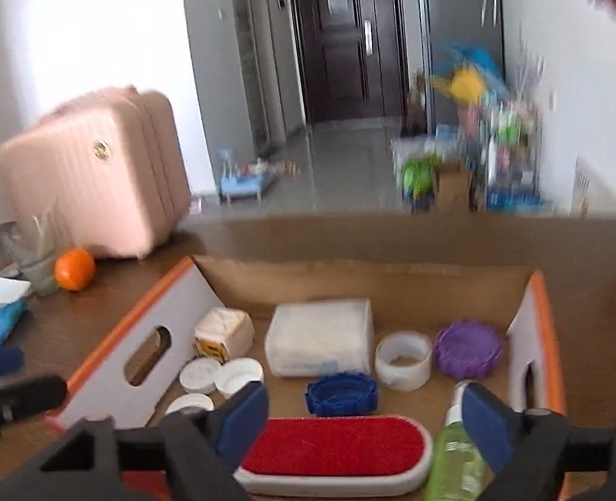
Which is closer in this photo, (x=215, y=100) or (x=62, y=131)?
(x=62, y=131)

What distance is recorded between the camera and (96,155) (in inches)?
21.32

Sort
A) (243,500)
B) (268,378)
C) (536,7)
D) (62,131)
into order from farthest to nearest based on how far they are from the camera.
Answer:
1. (536,7)
2. (62,131)
3. (268,378)
4. (243,500)

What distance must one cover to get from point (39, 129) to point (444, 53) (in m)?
2.67

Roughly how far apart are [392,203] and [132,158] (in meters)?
2.26

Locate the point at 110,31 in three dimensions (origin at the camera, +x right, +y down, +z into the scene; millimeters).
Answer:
(-1417, -1533, 2546)

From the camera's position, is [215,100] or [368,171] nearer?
[215,100]

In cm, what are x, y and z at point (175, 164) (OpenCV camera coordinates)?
(-20.7, -13.5, 64.7)

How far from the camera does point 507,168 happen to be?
185.5 centimetres

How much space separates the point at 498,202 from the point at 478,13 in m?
1.54

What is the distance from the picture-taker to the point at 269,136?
13.370 feet

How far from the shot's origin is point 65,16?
2.54 meters

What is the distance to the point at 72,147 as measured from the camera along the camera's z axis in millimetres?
542

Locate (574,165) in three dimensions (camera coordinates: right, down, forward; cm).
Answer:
(93.5, -32.4, 132.6)

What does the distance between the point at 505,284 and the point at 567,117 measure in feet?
4.66

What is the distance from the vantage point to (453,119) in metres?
2.77

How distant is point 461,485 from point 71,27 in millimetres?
3515

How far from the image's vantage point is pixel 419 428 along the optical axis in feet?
0.83

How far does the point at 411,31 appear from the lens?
4101 mm

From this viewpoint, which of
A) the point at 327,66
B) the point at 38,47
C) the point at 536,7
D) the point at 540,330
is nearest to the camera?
the point at 540,330

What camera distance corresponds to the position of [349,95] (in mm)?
4614

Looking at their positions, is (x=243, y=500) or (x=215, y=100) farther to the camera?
(x=215, y=100)

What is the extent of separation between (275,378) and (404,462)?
15.1 centimetres
